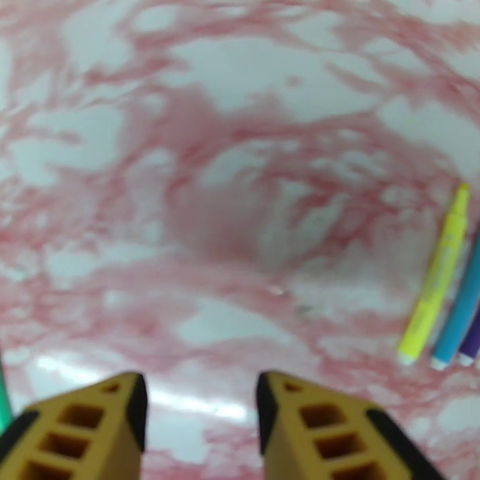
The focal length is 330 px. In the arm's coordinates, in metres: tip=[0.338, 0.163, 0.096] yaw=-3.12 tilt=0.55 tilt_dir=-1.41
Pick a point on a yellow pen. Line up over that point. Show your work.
Yellow pen: pixel (434, 276)
Going straight down, the gripper lands at: (223, 325)
Offset right in the image ≈ 0.133 m
Offset up in the image ≈ 0.022 m
Image right, in the arm's axes = (cos(yaw), sin(yaw)) = (cos(-3.12), sin(-3.12)) = (-1.000, -0.022)
Image up, in the arm's axes = (-sin(yaw), cos(yaw)) = (0.022, -1.000)
Move = offset right * image right + offset up * image up = 0.133 * (-1.000, -0.022) + 0.022 * (0.022, -1.000) = (-0.133, -0.025) m
Target = tip + move = (0.338, 0.163) + (-0.133, -0.025) = (0.205, 0.138) m
Distance to move = sqrt((-0.133)^2 + (-0.025)^2) = 0.135 m
Already lined up (within 0.02 m)? 0.135 >= 0.02, so no
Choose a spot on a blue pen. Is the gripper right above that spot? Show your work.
Blue pen: pixel (466, 290)
Going straight down, the gripper lands at: (223, 325)
Offset right in the image ≈ 0.162 m
Offset up in the image ≈ 0.011 m
Image right, in the arm's axes = (cos(yaw), sin(yaw)) = (cos(-3.12), sin(-3.12)) = (-1.000, -0.022)
Image up, in the arm's axes = (-sin(yaw), cos(yaw)) = (0.022, -1.000)
Move = offset right * image right + offset up * image up = 0.162 * (-1.000, -0.022) + 0.011 * (0.022, -1.000) = (-0.162, -0.015) m
Target = tip + move = (0.338, 0.163) + (-0.162, -0.015) = (0.176, 0.148) m
Distance to move = sqrt((-0.162)^2 + (-0.015)^2) = 0.163 m
Lined up (within 0.02 m)? 0.163 >= 0.02, so no
